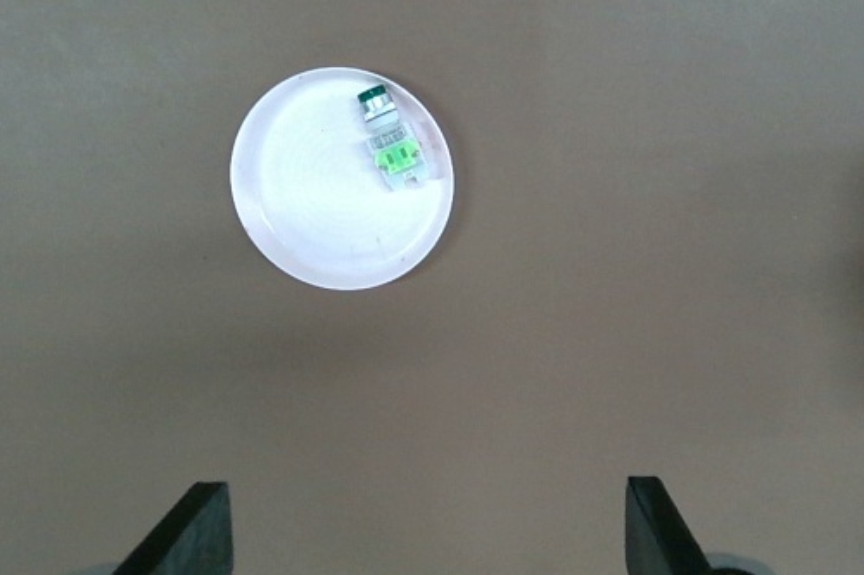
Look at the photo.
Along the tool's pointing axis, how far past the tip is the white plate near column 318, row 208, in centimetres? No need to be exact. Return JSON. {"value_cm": 41}
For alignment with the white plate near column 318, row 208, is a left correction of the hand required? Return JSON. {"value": true}
